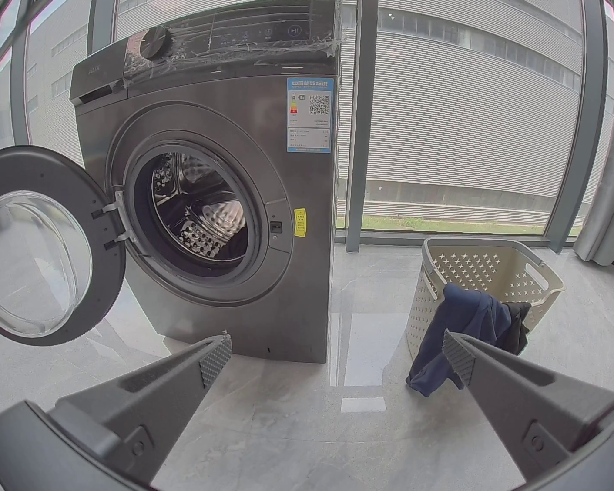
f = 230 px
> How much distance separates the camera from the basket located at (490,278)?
0.618 m
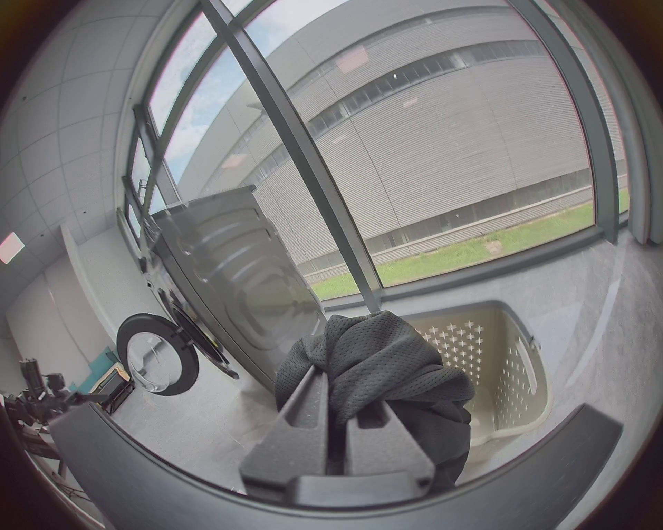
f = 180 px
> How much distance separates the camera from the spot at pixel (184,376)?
0.628 m
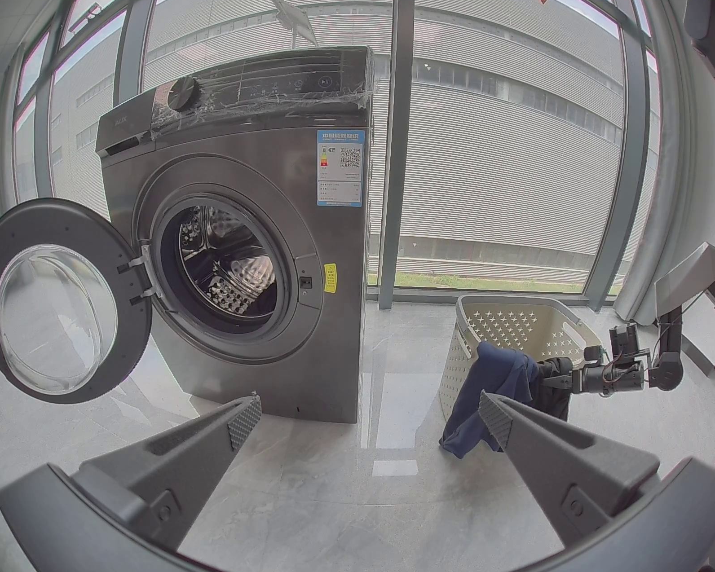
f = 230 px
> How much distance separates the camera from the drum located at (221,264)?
0.722 m
